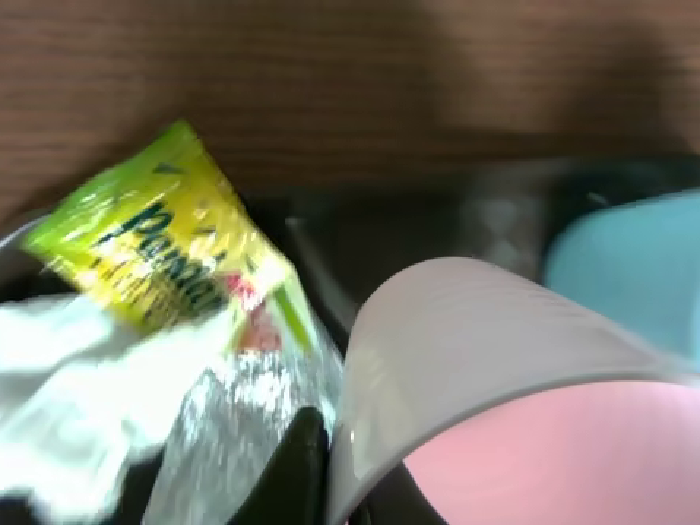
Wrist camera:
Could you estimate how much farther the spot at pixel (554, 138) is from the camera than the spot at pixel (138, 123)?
About 0.027 m further away.
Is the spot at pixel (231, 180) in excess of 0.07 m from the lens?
Yes
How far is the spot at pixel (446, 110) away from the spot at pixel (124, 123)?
Estimated: 0.118 m.
